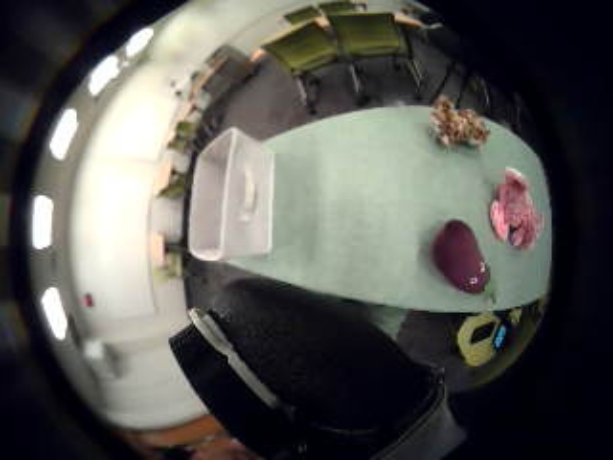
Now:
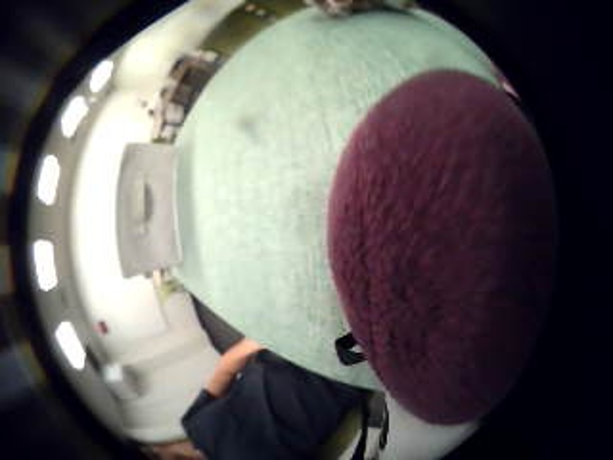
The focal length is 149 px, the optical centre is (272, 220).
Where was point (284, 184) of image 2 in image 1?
[402, 220]
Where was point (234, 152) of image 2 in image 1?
[372, 194]
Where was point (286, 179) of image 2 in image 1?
[403, 218]
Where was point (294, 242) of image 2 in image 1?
[402, 242]
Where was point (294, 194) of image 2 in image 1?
[405, 225]
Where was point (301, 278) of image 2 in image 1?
[402, 256]
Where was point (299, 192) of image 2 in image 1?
[407, 225]
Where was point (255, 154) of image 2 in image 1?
[388, 202]
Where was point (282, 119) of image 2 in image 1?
[404, 193]
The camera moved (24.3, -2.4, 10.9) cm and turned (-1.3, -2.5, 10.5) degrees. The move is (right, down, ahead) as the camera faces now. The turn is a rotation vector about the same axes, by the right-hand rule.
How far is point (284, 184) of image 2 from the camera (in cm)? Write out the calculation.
Match in image 1: (402, 220)
Lens distortion: too large to triangulate
Depth by eye ≈ 10.5 cm
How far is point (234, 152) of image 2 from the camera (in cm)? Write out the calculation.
Match in image 1: (372, 194)
Lens distortion: too large to triangulate
Depth by eye ≈ 14.6 cm
